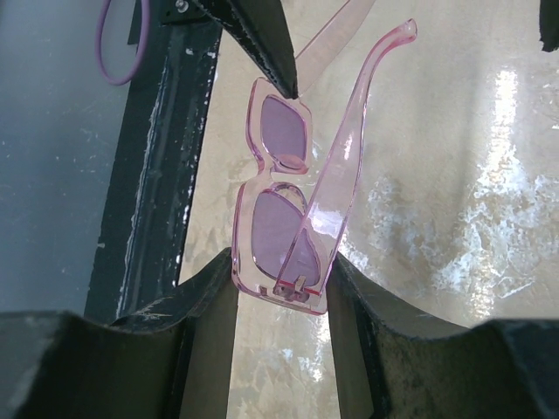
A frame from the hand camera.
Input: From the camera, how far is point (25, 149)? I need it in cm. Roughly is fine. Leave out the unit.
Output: 45
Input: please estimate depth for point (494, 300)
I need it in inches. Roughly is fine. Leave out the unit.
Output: 9
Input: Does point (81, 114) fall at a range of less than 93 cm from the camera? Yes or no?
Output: yes
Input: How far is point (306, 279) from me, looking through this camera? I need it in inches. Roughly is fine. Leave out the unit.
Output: 5
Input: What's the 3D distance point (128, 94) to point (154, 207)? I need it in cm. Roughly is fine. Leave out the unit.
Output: 14
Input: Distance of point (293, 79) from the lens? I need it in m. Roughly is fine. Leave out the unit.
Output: 0.14
